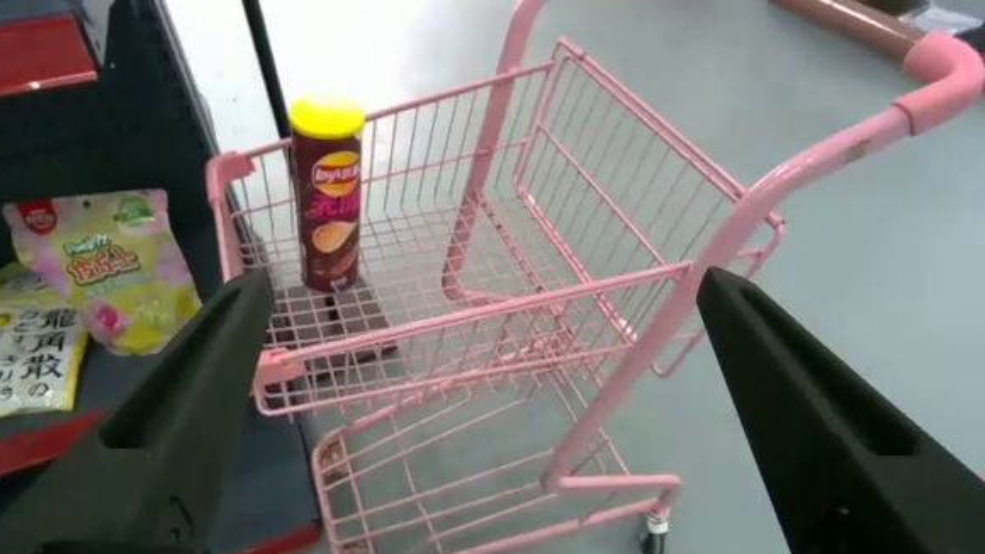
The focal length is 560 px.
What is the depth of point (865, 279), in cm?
150.9
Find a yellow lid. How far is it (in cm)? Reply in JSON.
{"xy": [326, 116], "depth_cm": 50.6}
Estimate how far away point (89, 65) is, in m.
0.383
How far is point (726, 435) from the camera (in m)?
1.168
